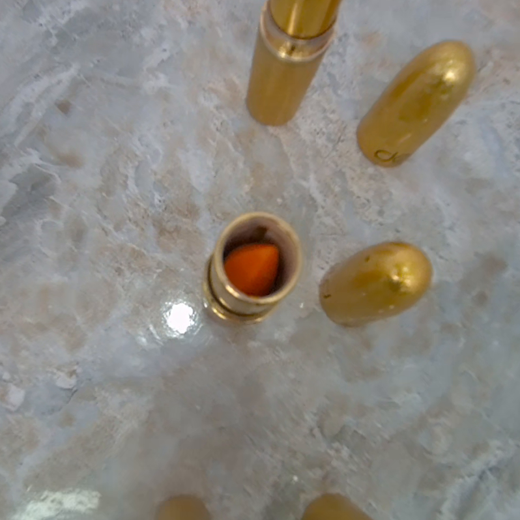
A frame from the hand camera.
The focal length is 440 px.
Query: How broad is the gold bullet-shaped cap located at (428, 87)? In mm, please.
Result: 18 millimeters
Query: what is distance of the gold bullet-shaped cap located at (428, 87) to the camera
Options: 113 millimeters | 68 millimeters
Result: 113 millimeters
